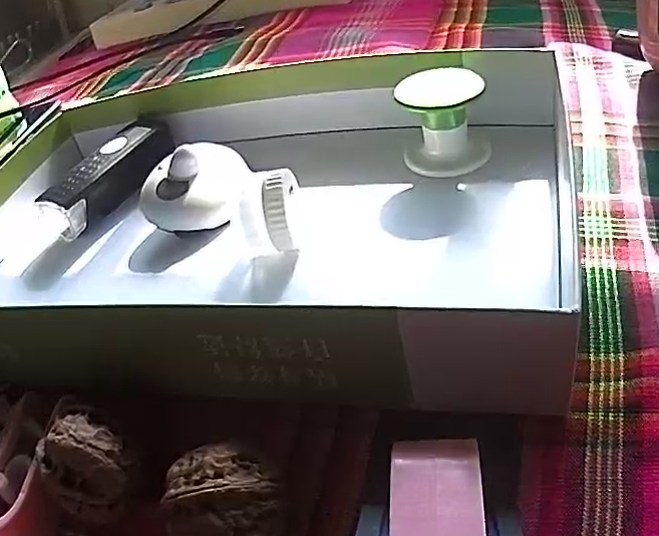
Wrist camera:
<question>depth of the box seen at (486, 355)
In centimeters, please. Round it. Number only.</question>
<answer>13</answer>
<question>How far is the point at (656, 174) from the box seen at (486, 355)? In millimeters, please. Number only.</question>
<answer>130</answer>
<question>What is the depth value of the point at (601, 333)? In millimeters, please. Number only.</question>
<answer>156</answer>
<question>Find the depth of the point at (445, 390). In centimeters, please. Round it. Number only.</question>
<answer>14</answer>
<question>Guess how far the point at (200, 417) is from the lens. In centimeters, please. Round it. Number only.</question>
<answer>17</answer>
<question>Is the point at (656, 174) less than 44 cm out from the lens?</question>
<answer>Yes.</answer>
